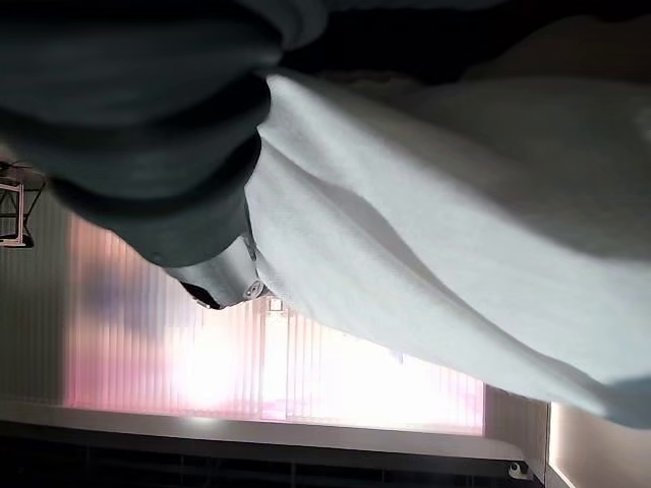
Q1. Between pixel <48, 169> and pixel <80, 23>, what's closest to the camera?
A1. Pixel <80, 23>.

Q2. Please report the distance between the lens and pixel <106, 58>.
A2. 9.3 centimetres.

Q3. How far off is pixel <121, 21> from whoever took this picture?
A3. 8.8 centimetres.

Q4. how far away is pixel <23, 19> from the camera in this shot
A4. 8.0 centimetres.

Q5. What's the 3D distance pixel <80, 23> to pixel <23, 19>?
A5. 1.3 centimetres.

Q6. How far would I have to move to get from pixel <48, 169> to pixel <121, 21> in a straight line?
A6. 6.4 centimetres.

